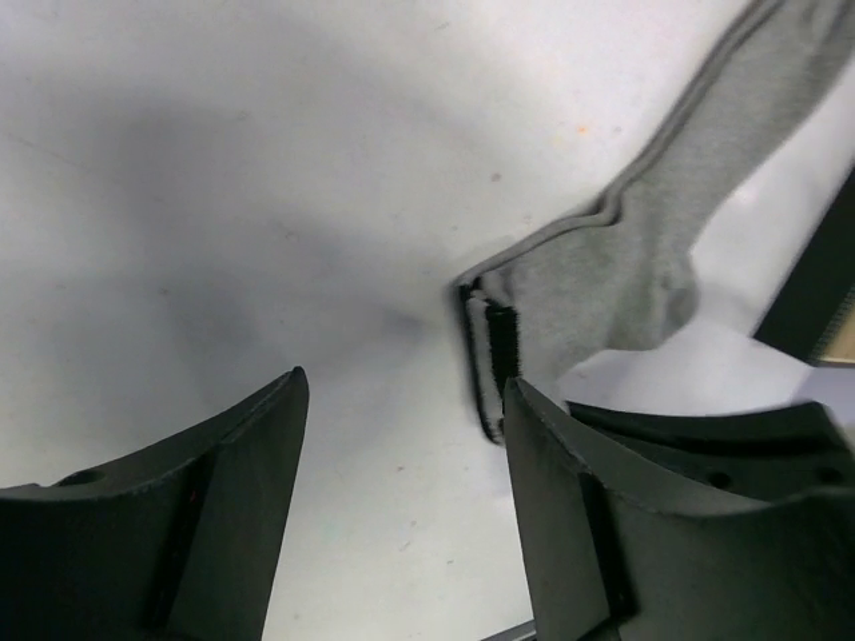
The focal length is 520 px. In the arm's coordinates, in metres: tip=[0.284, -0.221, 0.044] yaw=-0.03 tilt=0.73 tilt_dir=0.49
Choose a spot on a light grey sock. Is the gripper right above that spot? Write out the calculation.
Light grey sock: at (601, 279)
Going straight down, the gripper lands at: (343, 333)
Offset right in the picture ≈ 0.135 m
Offset up in the picture ≈ -0.017 m, ignoring height (the point only appears above the landing spot because of the viewpoint)
Picture right, in the arm's axes = (cos(yaw), sin(yaw)) = (cos(-0.03), sin(-0.03)) = (1.000, -0.030)
Picture up, in the arm's axes = (-sin(yaw), cos(yaw)) = (0.030, 1.000)
Move = offset right * picture right + offset up * picture up = 0.135 * (1.000, -0.030) + (-0.017) * (0.030, 1.000) = (0.134, -0.021) m
Target = tip + move = (0.284, -0.221) + (0.134, -0.021) = (0.418, -0.242) m
Length of the move = sqrt(0.134^2 + (-0.021)^2) = 0.136 m
Lined up (within 0.02 m)? 0.136 >= 0.02, so no
